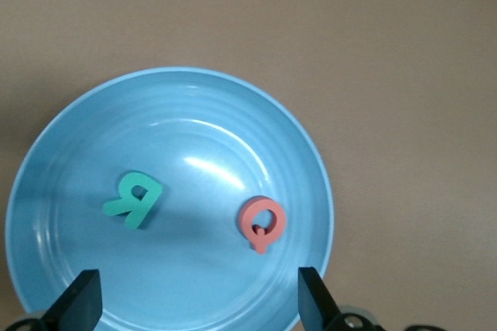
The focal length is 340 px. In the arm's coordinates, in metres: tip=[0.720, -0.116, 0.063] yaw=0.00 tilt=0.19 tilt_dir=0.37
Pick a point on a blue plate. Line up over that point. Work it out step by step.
Blue plate: pixel (190, 291)
Going straight down, the gripper lands at: (189, 236)
Gap right in the image ~ 0.000 m
Gap up in the image ~ -0.038 m
Image right, in the arm's axes = (cos(yaw), sin(yaw)) = (cos(0.00), sin(0.00)) = (1.000, 0.000)
Image up, in the arm's axes = (-sin(yaw), cos(yaw)) = (0.000, 1.000)
Move = gap right * image right + gap up * image up = 0.000 * (1.000, 0.000) + (-0.038) * (0.000, 1.000) = (0.000, -0.038) m
Goal = tip + move = (0.720, -0.116) + (0.000, -0.038) = (0.720, -0.154) m
Distance to move = sqrt(0.000**2 + (-0.038)**2) = 0.038 m
Lined up before moving (within 0.02 m)? 0.038 >= 0.02, so no
